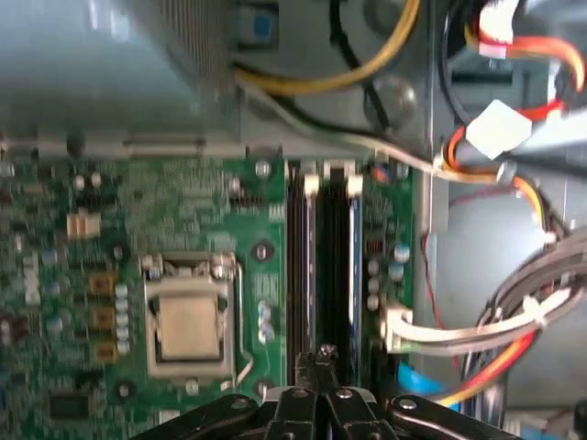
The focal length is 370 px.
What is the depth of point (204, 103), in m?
0.11
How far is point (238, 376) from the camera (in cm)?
19.7
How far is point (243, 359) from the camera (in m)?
0.20
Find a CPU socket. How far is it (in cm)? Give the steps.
Position in the image: (188, 284)
Endpoints: (190, 252), (190, 377)
Size in the image = 377 - 252 = 125 px
Physical size ≈ 6.7 cm
Distance from the camera = focal length * physical size / size in the image = 370 * 6.7 / 125 = 19.8 cm
